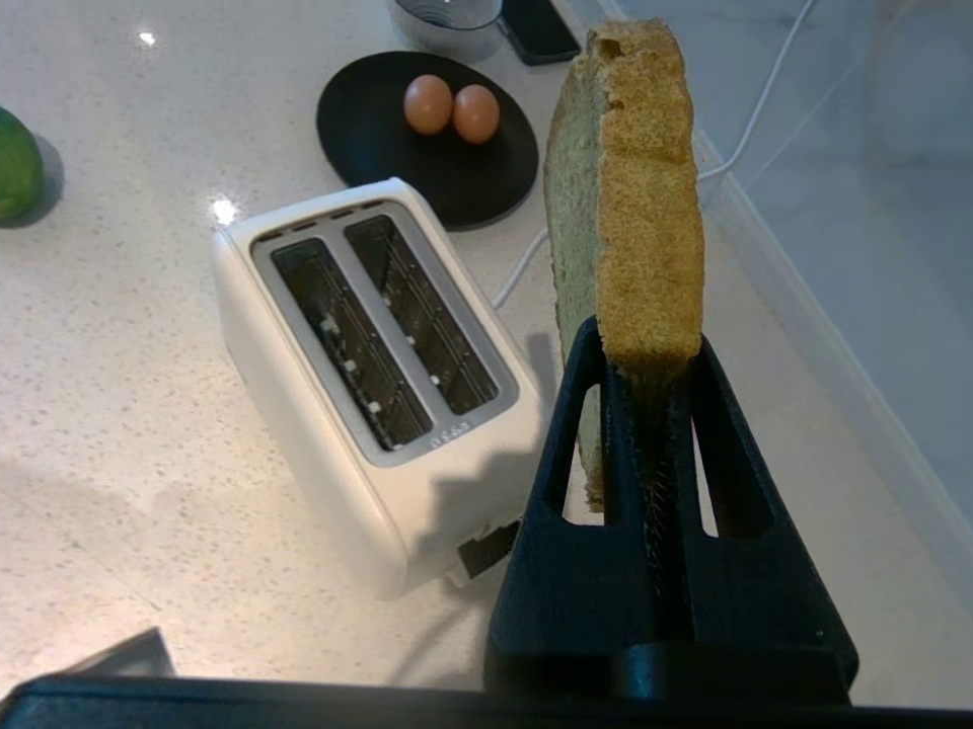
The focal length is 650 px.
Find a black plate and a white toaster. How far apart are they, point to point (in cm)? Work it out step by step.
Black plate: pixel (471, 178), depth ~ 61.1 cm
White toaster: pixel (385, 371), depth ~ 35.4 cm
Difference in the image plane ~ 17.9 cm
Depth difference = 61.1 - 35.4 = 25.7 cm
Distance = sqrt(difference in the image plane**2 + depth difference**2) = sqrt(17.9**2 + 25.7**2) = 31.3 cm
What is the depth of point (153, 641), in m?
0.396
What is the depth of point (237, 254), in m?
0.342
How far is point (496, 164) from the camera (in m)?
0.625
